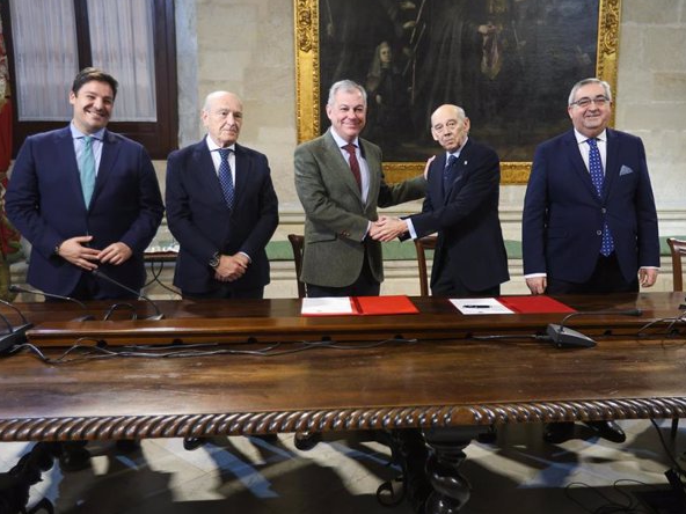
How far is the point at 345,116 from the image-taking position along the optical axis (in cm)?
262

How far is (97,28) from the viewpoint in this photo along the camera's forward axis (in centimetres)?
574

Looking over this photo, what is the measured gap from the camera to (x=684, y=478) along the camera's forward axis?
2.40 metres

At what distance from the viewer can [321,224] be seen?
2.68m

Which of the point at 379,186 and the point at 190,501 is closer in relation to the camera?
the point at 190,501

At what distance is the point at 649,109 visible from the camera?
5.76 metres

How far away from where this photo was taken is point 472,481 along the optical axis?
2331mm

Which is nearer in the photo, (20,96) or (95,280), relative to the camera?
(95,280)

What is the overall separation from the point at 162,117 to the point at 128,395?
497cm

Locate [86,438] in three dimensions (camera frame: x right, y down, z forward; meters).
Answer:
(-0.50, 0.35, 1.18)

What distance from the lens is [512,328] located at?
5.98ft

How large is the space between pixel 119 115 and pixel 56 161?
11.9 feet

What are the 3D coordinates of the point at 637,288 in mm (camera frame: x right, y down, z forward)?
(1296, 140, 2688)

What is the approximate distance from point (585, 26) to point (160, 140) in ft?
13.6

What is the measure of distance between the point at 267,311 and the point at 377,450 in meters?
0.88

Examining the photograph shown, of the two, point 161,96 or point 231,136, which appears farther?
point 161,96

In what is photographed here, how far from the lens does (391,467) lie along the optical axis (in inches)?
95.2

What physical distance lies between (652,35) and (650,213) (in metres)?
3.81

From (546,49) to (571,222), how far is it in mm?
3558

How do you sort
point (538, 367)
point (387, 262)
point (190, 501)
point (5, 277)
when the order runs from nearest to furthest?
1. point (538, 367)
2. point (190, 501)
3. point (5, 277)
4. point (387, 262)

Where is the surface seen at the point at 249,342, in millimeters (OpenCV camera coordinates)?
(-273, 249, 1769)

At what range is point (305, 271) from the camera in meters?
2.71

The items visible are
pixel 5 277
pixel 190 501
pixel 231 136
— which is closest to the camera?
pixel 190 501
